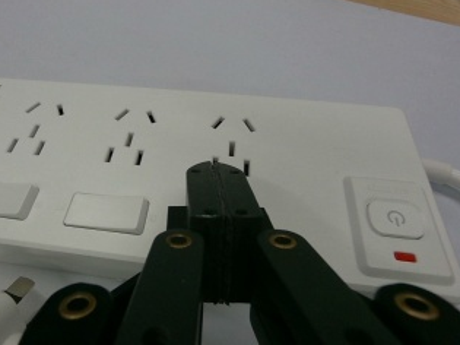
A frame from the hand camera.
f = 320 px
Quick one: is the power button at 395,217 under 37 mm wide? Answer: Yes
